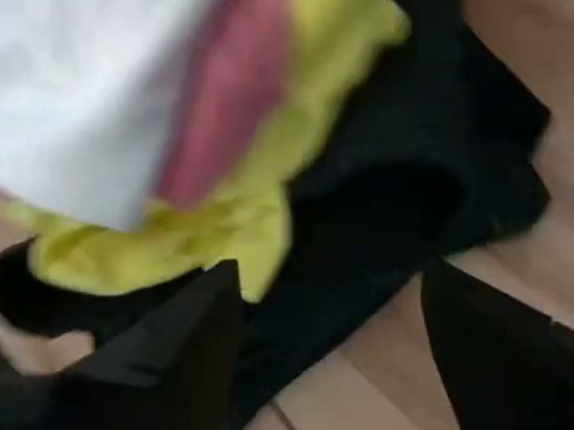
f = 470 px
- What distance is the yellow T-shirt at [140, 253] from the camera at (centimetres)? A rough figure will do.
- 26 centimeters.
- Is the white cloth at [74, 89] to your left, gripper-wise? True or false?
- True.
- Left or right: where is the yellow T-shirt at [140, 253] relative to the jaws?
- Left.
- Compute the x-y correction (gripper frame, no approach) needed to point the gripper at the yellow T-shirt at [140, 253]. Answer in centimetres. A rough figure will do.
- Left: 10 centimeters / down: 6 centimeters.
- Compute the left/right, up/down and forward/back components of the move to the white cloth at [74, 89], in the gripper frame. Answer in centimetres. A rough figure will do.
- Left: 9 centimeters / up: 4 centimeters / forward: 8 centimeters.
